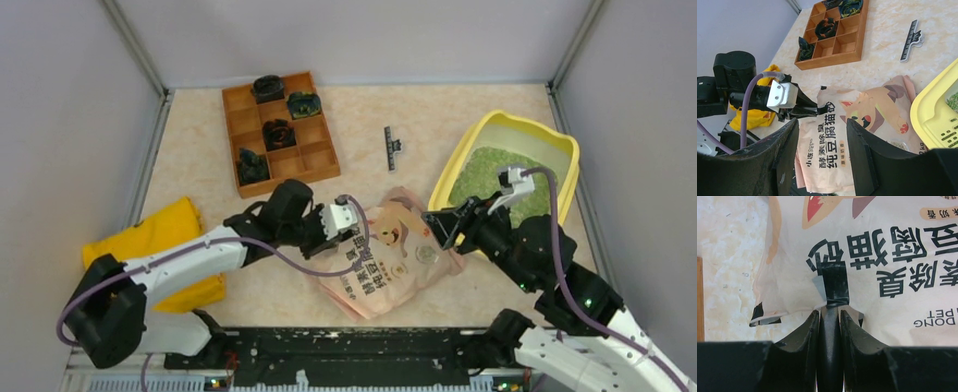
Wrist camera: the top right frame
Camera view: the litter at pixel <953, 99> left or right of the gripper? Right.
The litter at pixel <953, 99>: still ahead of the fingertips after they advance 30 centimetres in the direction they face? No.
